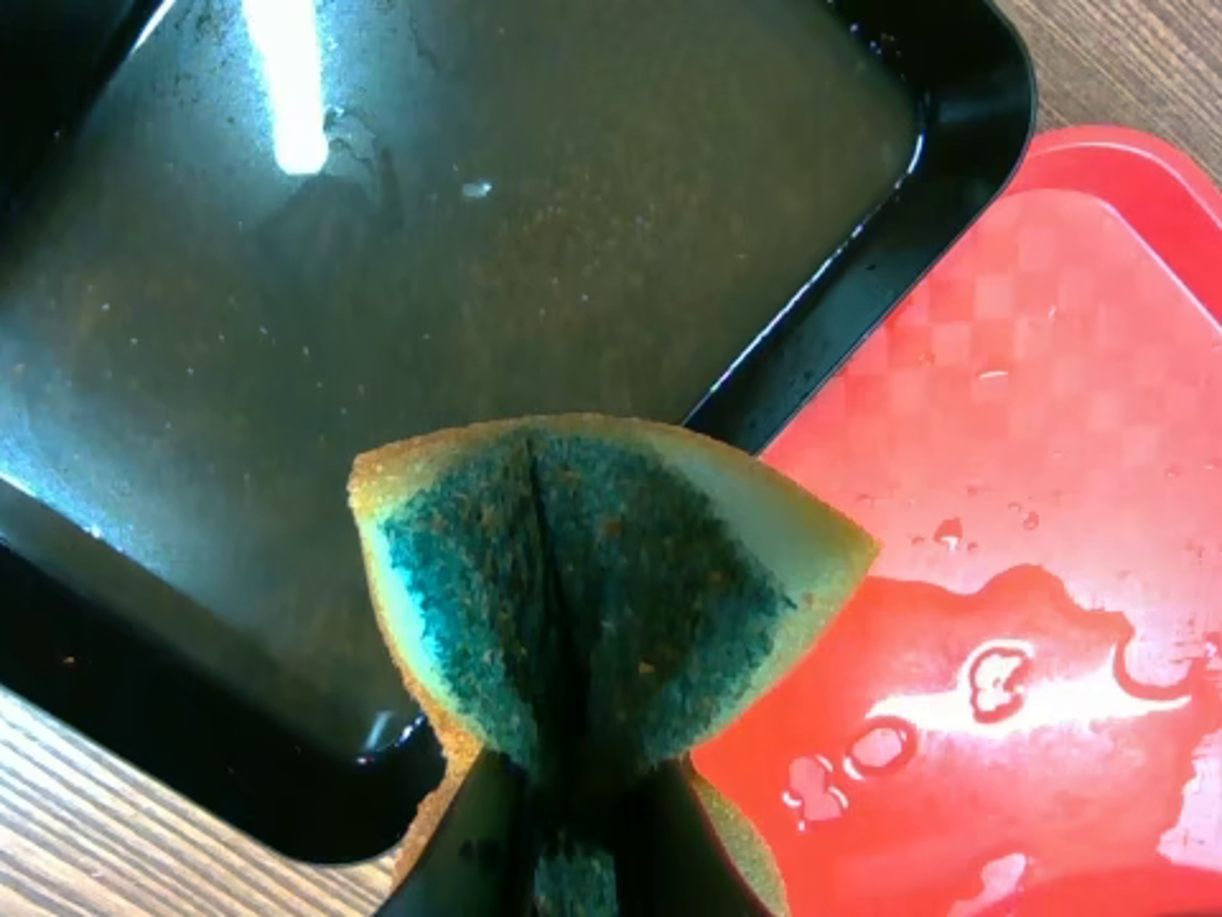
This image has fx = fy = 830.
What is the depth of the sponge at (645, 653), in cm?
8.3
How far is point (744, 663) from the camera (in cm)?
7.8
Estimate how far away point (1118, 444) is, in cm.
24.8
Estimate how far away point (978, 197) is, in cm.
18.9
